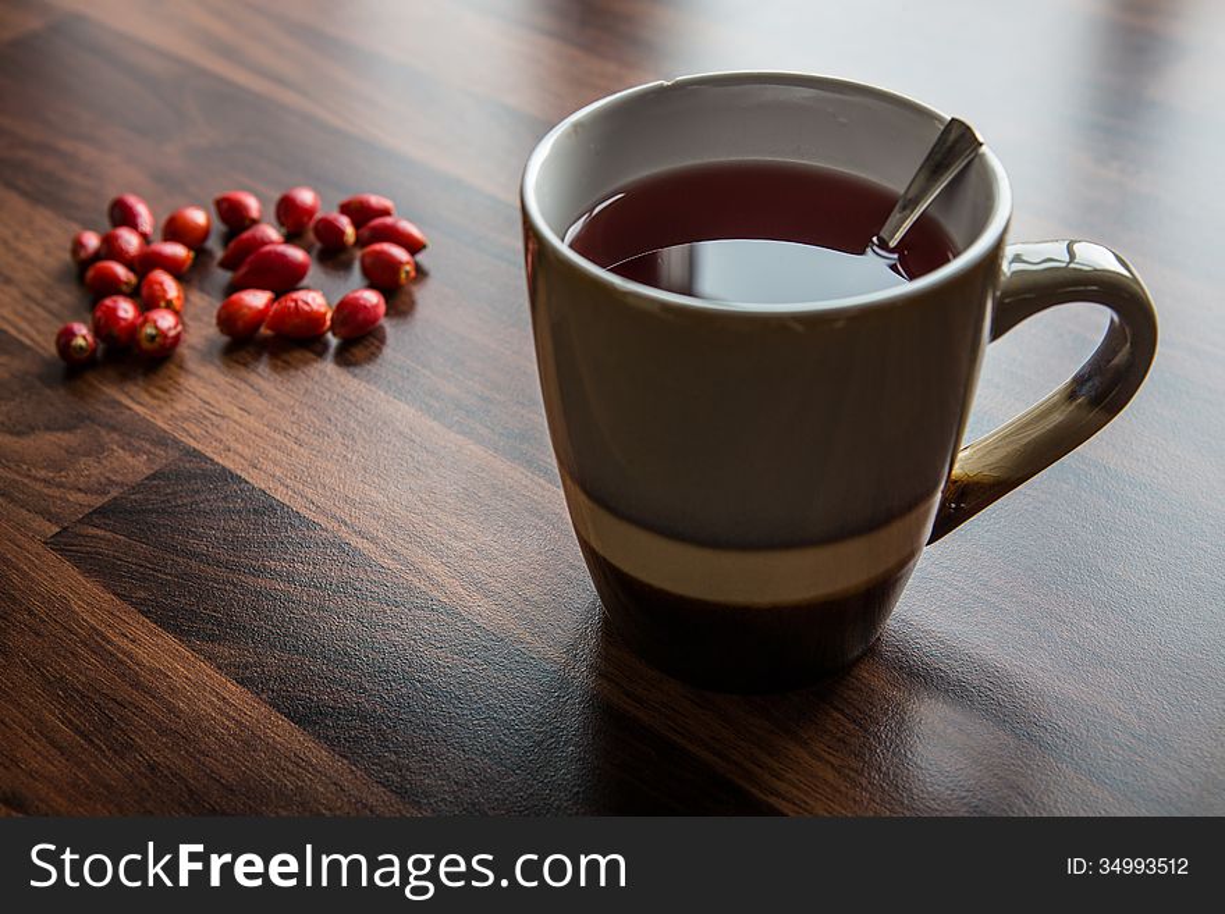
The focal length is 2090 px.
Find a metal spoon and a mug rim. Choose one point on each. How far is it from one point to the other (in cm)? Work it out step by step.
Metal spoon: at (929, 181), depth ≈ 40.2 cm
Mug rim: at (766, 308), depth ≈ 35.3 cm
Offset in the image plane ≈ 4.5 cm
Depth offset = 40.2 − 35.3 = 4.9 cm
Total distance = √(offset in the image plane² + depth offset²) = √(4.5² + 4.9²) = 6.7 cm
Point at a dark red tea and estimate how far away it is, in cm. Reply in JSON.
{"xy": [755, 233], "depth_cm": 41.9}
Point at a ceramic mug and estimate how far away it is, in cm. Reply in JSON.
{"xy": [801, 395], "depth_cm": 36.2}
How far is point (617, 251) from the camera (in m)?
0.413
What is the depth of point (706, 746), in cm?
41.4
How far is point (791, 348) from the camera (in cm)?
35.5
